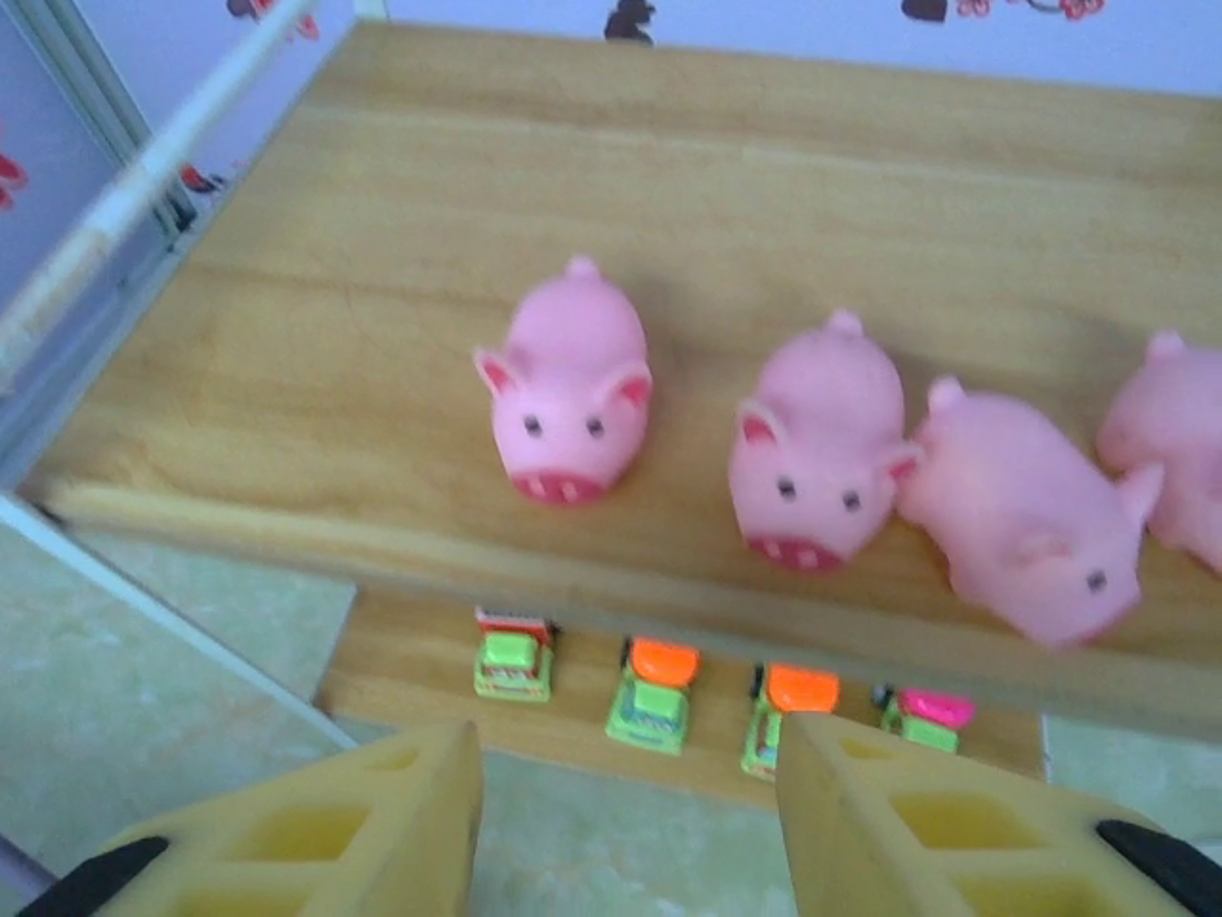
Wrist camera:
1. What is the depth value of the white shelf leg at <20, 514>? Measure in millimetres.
Around 153mm.
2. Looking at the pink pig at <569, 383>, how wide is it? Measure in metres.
Approximately 0.039m.
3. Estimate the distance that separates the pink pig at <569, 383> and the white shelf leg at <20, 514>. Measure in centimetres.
That's roughly 11.9cm.
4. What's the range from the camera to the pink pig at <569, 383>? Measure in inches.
5.4in from the camera.
